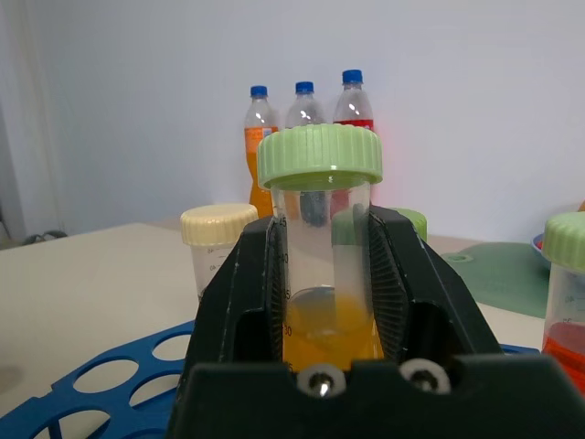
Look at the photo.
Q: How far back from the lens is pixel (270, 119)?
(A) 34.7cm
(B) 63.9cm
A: (B) 63.9cm
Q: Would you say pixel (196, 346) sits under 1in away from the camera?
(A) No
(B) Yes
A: (A) No
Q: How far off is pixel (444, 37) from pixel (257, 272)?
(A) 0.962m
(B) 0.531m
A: (B) 0.531m
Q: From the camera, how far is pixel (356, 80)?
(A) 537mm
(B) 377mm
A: (A) 537mm
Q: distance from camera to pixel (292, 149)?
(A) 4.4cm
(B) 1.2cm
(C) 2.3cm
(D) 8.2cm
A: (D) 8.2cm
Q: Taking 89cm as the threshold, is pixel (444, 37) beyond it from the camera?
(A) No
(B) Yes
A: (A) No
